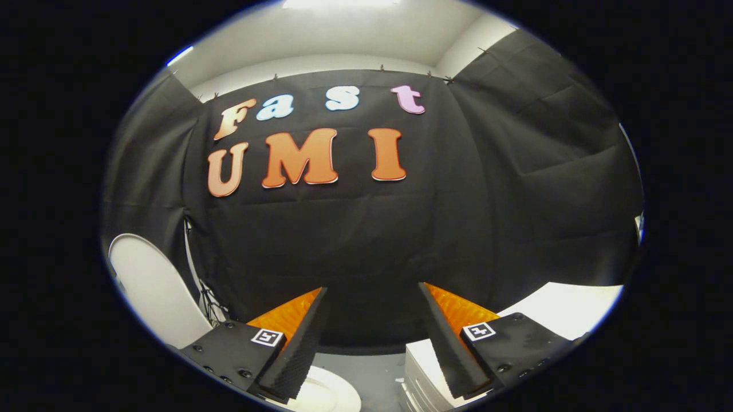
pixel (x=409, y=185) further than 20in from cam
yes

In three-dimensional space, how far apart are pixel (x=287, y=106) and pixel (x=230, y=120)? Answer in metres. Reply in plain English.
Taking depth into account, pixel (x=287, y=106) and pixel (x=230, y=120) are 0.464m apart.

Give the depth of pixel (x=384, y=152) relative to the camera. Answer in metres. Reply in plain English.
In camera coordinates, pixel (x=384, y=152) has a depth of 0.948m.

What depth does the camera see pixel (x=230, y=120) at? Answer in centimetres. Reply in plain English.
Measured from the camera, pixel (x=230, y=120) is 86.8cm away.

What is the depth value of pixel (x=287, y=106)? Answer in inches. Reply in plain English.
In this image, the depth of pixel (x=287, y=106) is roughly 36.3in.

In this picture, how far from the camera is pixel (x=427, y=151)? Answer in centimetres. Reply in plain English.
The depth of pixel (x=427, y=151) is 98.6cm.

